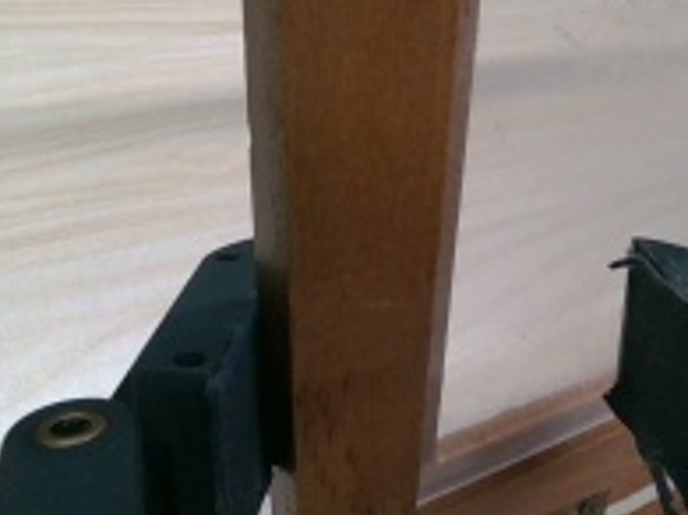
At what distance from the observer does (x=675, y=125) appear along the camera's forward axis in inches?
3.80

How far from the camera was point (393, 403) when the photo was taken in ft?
0.267

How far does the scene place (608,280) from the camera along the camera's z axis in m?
0.100

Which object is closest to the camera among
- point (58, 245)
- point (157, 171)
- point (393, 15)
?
point (393, 15)

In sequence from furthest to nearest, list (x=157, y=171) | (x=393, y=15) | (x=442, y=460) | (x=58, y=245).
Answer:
1. (x=157, y=171)
2. (x=58, y=245)
3. (x=442, y=460)
4. (x=393, y=15)

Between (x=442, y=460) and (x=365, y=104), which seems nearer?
(x=365, y=104)

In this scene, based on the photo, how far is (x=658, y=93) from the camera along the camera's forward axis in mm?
93

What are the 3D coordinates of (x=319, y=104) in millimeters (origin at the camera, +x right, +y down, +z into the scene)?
(-2, -13, 65)

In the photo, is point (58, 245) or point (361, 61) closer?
point (361, 61)

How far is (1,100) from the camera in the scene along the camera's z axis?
0.760ft

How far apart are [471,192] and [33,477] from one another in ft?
0.164

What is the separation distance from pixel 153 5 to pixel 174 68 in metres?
0.037

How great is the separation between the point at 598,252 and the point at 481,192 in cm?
2.3

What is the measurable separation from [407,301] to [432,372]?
0.013 meters

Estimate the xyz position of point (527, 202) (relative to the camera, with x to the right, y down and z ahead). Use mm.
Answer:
(21, -6, 88)

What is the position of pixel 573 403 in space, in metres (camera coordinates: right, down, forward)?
(0.032, 0.020, 0.103)

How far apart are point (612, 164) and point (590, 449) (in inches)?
1.56

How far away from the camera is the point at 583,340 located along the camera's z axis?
102mm

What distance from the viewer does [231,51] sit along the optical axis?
0.887 feet

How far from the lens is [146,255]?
205 millimetres

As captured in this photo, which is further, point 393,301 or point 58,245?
point 58,245

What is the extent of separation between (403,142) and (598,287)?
44mm

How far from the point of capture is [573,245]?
0.310 ft
